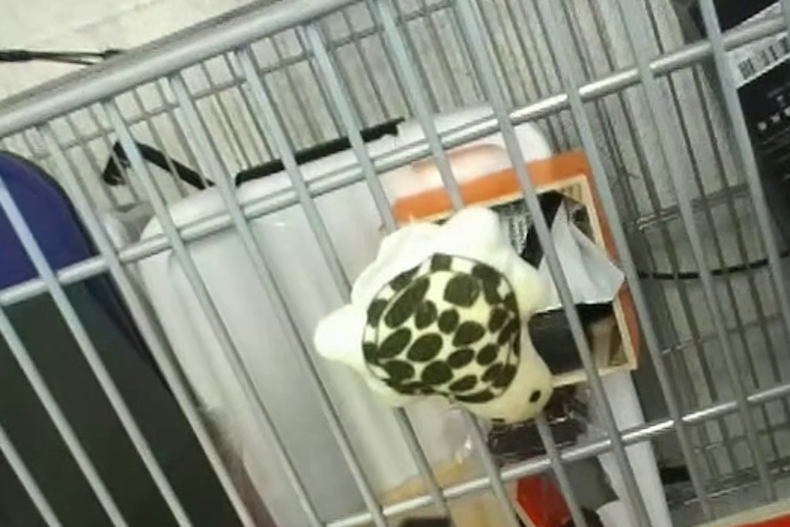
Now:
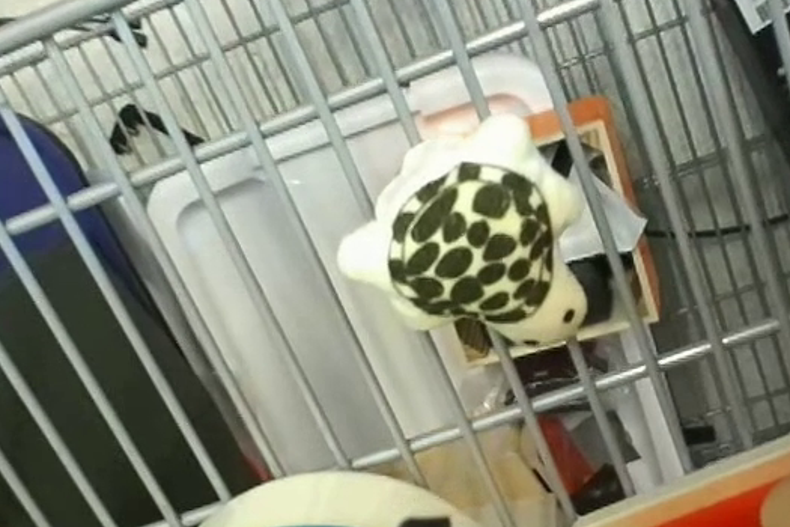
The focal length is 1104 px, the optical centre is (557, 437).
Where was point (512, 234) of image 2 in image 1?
[481, 321]
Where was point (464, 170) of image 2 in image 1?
[436, 261]
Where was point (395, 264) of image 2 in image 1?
[368, 347]
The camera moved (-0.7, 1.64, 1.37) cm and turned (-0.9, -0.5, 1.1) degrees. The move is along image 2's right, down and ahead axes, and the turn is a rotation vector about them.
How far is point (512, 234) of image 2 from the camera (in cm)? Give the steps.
Same point in image 1: (481, 321)
Lens distortion: small
With the camera's turn undone = (481, 321) rotated by (0.9, 0.5, -1.1) degrees = (488, 305)
Disparity in y = 305 - 234 = 71 px
Pixels from centre = 305 - 437 = -132 px
Depth = (focal length × move down - pixels from centre × move ahead) / disparity = (1104 × 1.64 - (-132) × 1.37) / 71 = (1810.56 - (-180.84)) / 71 = 1991.4 / 71 = 28.0 cm
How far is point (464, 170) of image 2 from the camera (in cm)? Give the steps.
Same point in image 1: (436, 261)
Lens distortion: small
With the camera's turn undone = (436, 261) rotated by (0.9, 0.5, -1.1) degrees = (442, 246)
Disparity in y = 246 - 170 = 76 px
Pixels from centre = 246 - 437 = -191 px
Depth = (focal length × move down - pixels from centre × move ahead) / disparity = (1104 × 1.64 - (-191) × 1.37) / 76 = (1810.56 - (-261.67)) / 76 = 2072.23 / 76 = 27.3 cm
